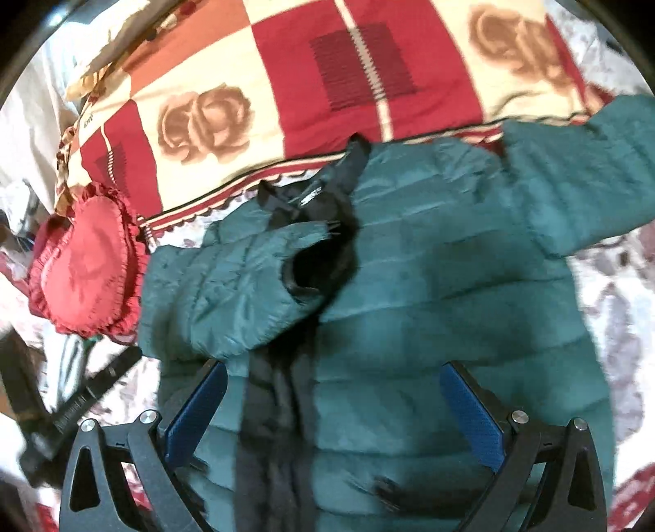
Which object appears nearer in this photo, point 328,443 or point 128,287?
point 328,443

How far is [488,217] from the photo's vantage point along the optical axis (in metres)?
0.171

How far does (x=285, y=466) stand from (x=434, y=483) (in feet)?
0.321

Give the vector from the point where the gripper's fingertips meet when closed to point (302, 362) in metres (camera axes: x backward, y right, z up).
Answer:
(-0.047, -0.021, -0.015)

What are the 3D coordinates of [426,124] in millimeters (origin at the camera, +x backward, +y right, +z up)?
(-259, 126, 216)

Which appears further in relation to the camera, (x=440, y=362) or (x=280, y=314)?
(x=280, y=314)

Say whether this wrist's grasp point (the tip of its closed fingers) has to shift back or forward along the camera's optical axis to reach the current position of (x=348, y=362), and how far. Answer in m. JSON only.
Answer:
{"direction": "forward", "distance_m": 0.033}

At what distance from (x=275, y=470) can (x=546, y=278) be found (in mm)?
229

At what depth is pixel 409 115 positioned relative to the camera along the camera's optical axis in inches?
10.20

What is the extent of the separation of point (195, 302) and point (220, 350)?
6.5 cm

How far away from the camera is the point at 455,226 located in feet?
0.614

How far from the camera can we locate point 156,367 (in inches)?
12.91

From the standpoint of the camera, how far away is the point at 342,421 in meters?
0.142

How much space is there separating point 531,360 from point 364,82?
0.351 meters

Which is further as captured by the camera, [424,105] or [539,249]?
[424,105]

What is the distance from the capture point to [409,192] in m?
0.240

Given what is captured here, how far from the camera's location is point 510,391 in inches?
4.14

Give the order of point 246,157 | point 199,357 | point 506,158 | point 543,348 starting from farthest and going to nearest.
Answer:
point 246,157
point 199,357
point 506,158
point 543,348

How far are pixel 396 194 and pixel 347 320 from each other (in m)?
0.152

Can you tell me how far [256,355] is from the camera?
0.627 ft

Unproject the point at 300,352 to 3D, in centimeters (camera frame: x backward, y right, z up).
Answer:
(-18.1, -2.1, -4.5)

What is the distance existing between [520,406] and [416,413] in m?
0.062

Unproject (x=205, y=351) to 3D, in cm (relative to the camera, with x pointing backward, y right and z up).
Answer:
(-21.7, -12.0, -5.9)

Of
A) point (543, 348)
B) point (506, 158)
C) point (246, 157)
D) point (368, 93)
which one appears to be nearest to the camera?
point (543, 348)

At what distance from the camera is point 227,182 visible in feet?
1.122

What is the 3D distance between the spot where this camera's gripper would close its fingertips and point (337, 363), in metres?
0.039

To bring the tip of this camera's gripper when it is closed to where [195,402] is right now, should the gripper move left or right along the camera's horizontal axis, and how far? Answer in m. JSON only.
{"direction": "left", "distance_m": 0.051}
